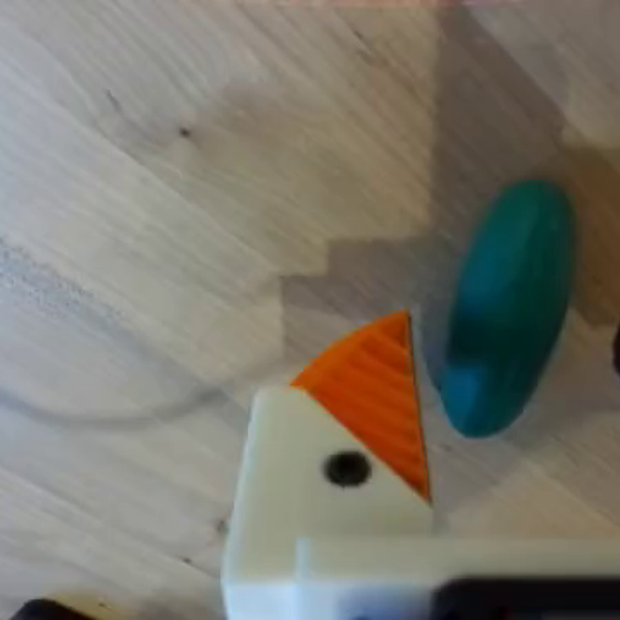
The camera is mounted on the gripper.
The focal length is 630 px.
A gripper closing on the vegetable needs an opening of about 3.1 cm.
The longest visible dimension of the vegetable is 8.2 cm.
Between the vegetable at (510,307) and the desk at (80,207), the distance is 12.9 cm.
